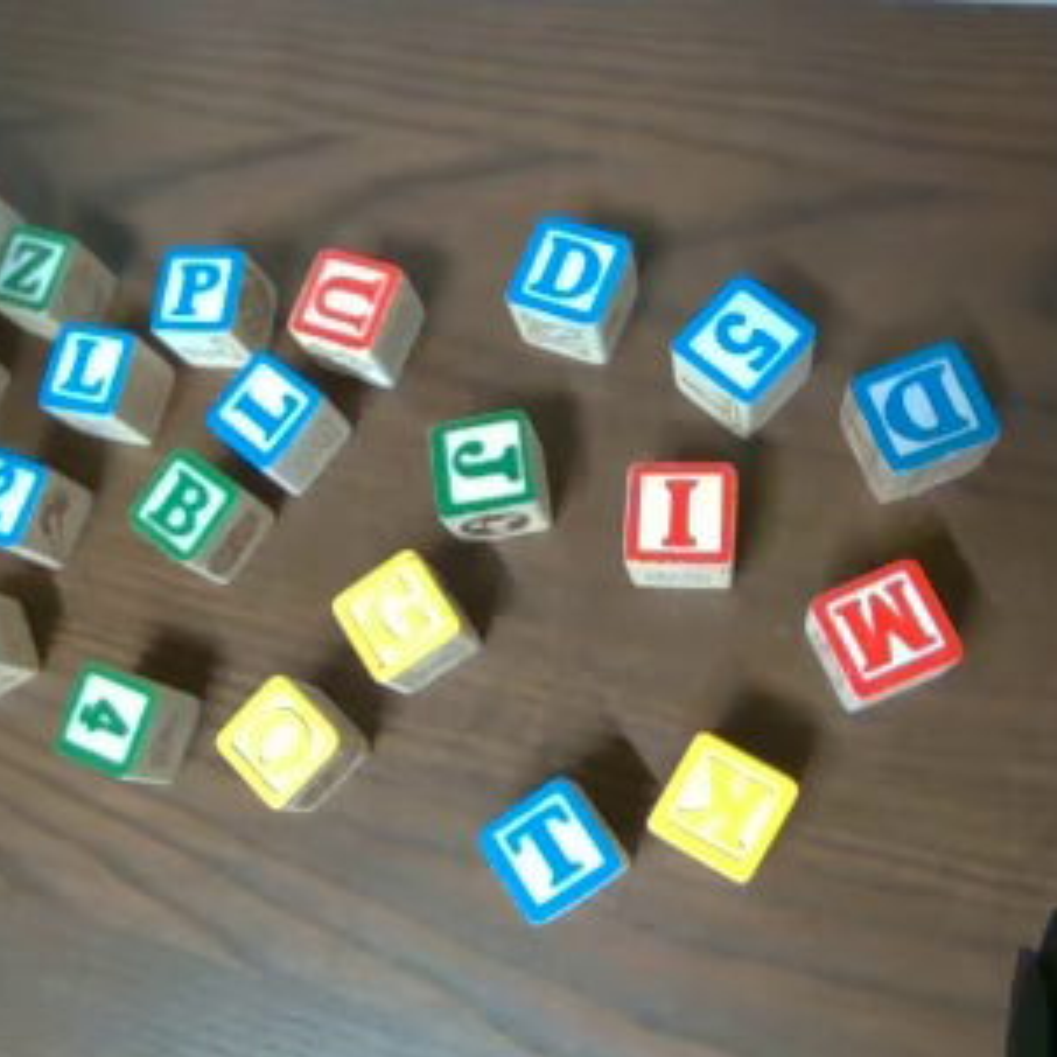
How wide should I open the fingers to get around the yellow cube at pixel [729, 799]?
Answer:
around 2.9cm
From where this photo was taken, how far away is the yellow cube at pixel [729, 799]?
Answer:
around 30.1cm
